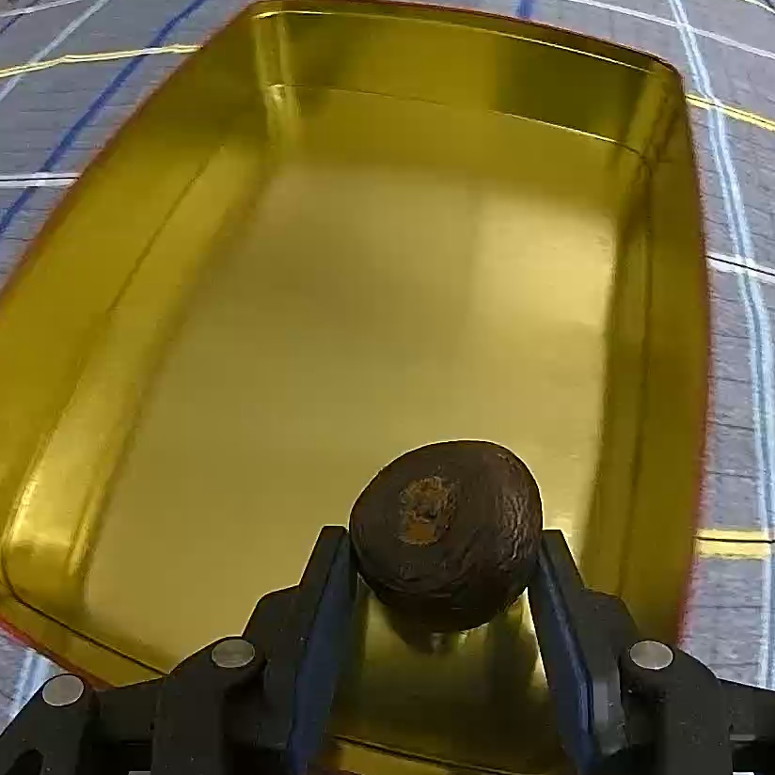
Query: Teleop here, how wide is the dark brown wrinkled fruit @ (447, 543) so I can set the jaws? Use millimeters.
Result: about 37 millimeters
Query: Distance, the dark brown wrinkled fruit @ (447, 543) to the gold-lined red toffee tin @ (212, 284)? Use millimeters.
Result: about 127 millimeters
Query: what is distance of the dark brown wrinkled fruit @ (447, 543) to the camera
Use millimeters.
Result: about 103 millimeters
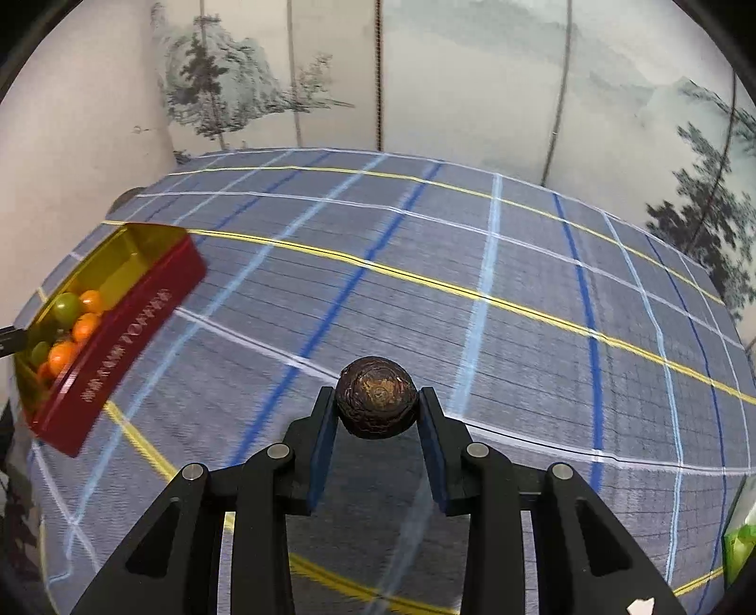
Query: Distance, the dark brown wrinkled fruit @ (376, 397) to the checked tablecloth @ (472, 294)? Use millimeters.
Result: about 152 millimeters
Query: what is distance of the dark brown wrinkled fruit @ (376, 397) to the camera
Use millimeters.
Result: about 107 millimeters
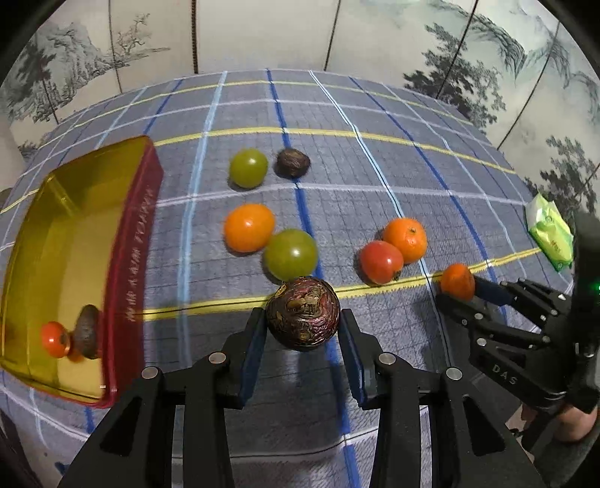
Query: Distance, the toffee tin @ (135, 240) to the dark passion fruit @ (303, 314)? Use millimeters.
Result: about 136 millimeters
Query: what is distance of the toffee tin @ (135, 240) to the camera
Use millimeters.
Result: about 141 millimeters
